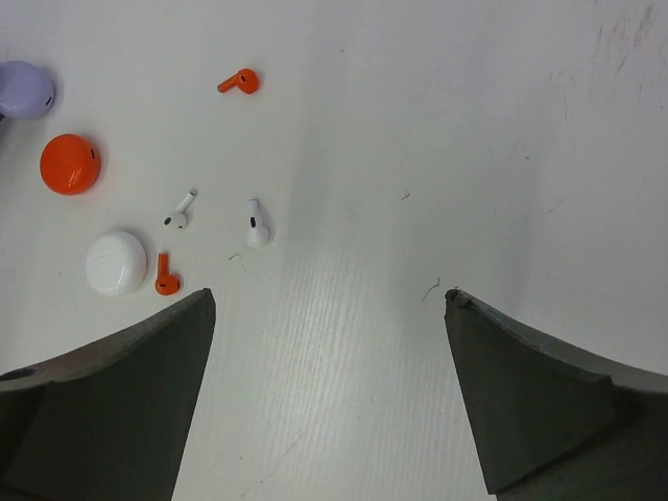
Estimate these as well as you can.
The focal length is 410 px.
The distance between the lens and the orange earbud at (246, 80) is 11 in.
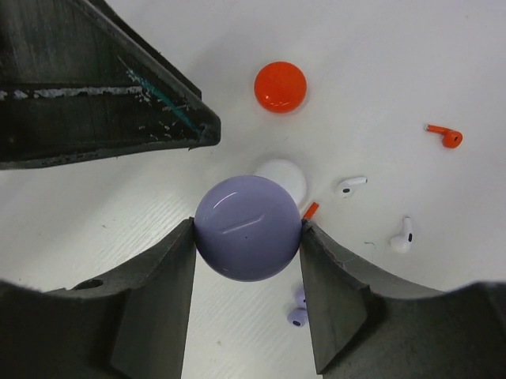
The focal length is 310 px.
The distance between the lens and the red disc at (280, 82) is 11 in.
